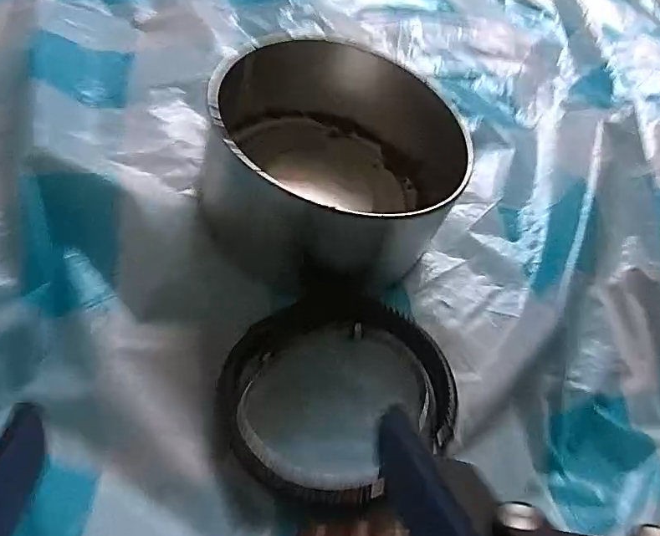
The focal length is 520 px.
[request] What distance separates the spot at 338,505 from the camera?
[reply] 141 millimeters
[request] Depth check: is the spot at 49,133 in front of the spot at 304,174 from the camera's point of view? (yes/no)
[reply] yes
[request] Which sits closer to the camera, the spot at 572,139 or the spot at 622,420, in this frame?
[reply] the spot at 622,420
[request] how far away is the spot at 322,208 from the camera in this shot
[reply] 150 millimeters
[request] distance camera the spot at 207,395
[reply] 159 millimeters
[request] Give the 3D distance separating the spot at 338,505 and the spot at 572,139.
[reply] 230 millimeters
